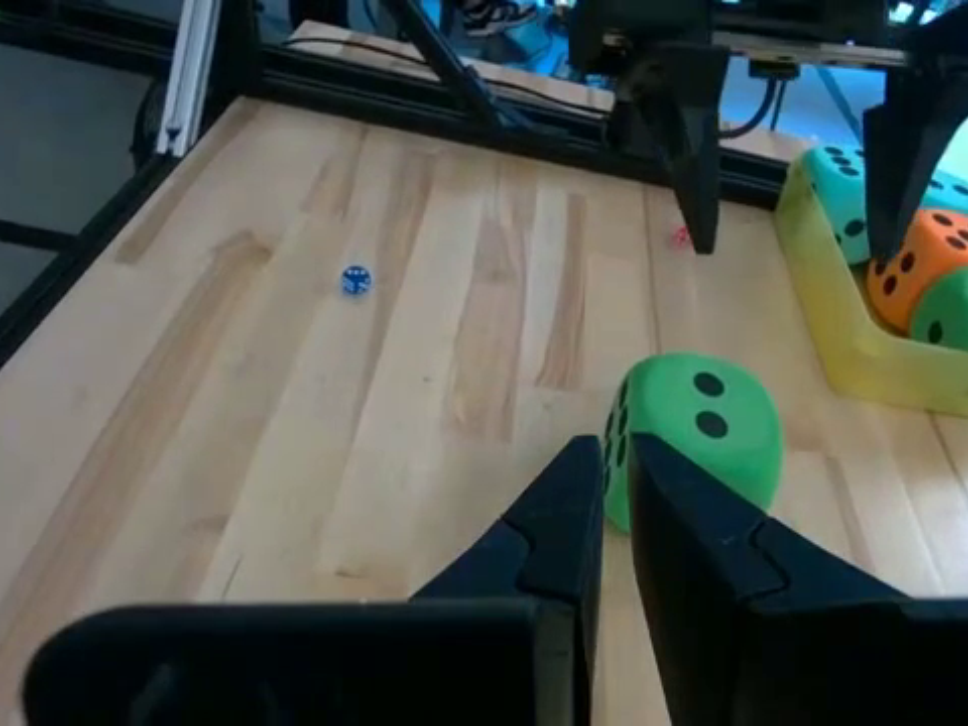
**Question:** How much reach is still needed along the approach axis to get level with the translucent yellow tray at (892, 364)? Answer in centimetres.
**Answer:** 32.9 cm

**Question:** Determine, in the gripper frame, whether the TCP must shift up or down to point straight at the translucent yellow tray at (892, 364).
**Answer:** down

